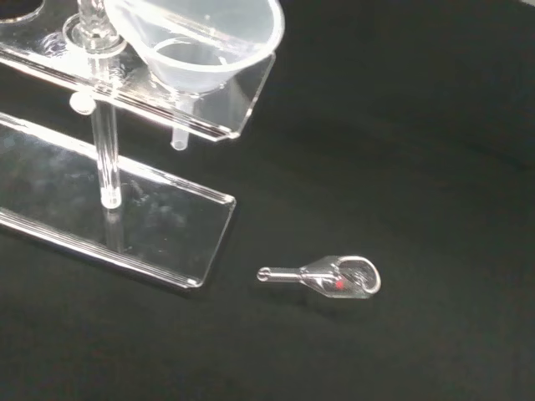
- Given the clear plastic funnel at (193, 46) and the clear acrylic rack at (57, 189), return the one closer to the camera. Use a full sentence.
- The nearer to the camera, of the clear plastic funnel at (193, 46) and the clear acrylic rack at (57, 189), is the clear plastic funnel.
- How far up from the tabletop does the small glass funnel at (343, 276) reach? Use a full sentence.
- In this pose, the height of the small glass funnel at (343, 276) is 21 mm.
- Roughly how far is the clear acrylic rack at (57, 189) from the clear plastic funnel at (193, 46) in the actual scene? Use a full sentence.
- The 3D distance between the clear acrylic rack at (57, 189) and the clear plastic funnel at (193, 46) comes to 211 mm.
